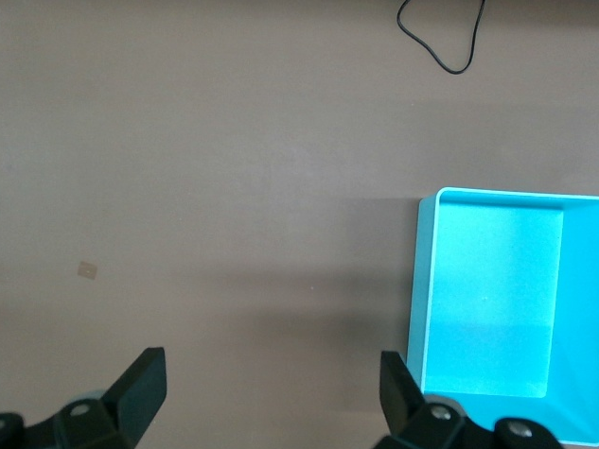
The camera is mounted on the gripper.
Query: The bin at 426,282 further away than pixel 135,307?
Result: no
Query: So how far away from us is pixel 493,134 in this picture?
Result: 54.4 cm
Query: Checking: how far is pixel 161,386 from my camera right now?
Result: 14.8 cm
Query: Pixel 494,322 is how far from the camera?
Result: 55.2 cm
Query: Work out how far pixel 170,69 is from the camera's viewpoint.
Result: 55.1 cm
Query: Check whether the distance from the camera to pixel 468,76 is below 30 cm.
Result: no
